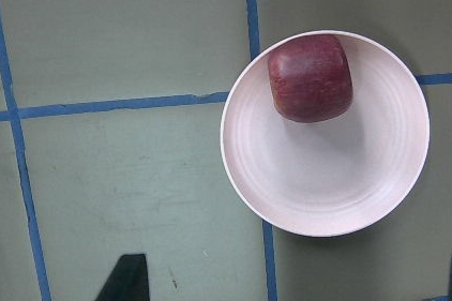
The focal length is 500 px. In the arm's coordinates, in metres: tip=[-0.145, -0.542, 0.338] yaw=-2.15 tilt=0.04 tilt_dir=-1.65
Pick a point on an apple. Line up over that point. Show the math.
Apple: pixel (311, 81)
Spot straight below the gripper: (269, 121)
Error right in the picture ≈ 0.032 m
Error up in the picture ≈ 0.042 m
Picture right, in the arm's axes = (cos(yaw), sin(yaw)) = (cos(-2.15), sin(-2.15)) = (-0.547, -0.837)
Picture up, in the arm's axes = (-sin(yaw), cos(yaw)) = (0.837, -0.547)
Move = error right · picture right + error up · picture up = 0.032 · (-0.547, -0.837) + 0.042 · (0.837, -0.547) = (0.018, -0.050) m
Goal = tip + move = (-0.145, -0.542) + (0.018, -0.050) = (-0.127, -0.592) m
Length of the move = √(0.018² + (-0.050)²) = 0.053 m
Lined up to begin with (within 0.02 m)? 0.053 ≥ 0.02, so no
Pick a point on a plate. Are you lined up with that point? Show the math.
Plate: pixel (328, 178)
Spot straight below the gripper: (269, 121)
Error right in the picture ≈ 0.057 m
Error up in the picture ≈ -0.058 m
Picture right, in the arm's axes = (cos(yaw), sin(yaw)) = (cos(-2.15), sin(-2.15)) = (-0.547, -0.837)
Picture up, in the arm's axes = (-sin(yaw), cos(yaw)) = (0.837, -0.547)
Move = error right · picture right + error up · picture up = 0.057 · (-0.547, -0.837) + (-0.058) · (0.837, -0.547) = (-0.080, -0.016) m
Goal = tip + move = (-0.145, -0.542) + (-0.080, -0.016) = (-0.225, -0.558) m
Length of the move = √((-0.080)² + (-0.016)²) = 0.082 m
Lined up (within 0.02 m)? 0.082 ≥ 0.02, so no
